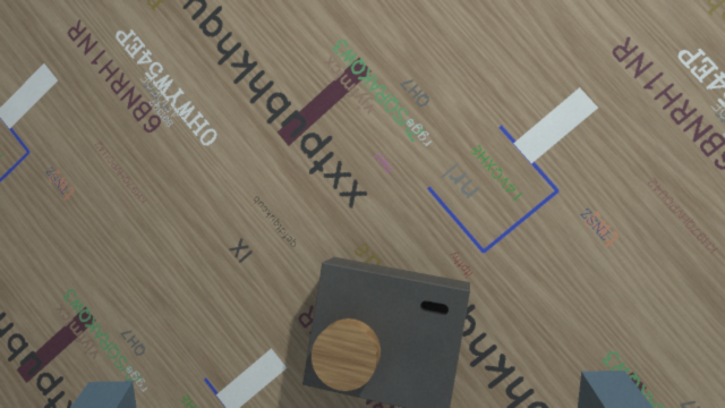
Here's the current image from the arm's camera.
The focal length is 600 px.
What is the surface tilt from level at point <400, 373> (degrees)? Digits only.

0

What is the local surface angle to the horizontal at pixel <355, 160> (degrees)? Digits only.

0

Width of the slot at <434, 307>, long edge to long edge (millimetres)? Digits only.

6

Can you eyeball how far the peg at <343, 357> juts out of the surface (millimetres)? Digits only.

15

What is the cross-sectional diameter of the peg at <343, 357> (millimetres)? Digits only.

32

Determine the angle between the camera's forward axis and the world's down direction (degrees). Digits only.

10

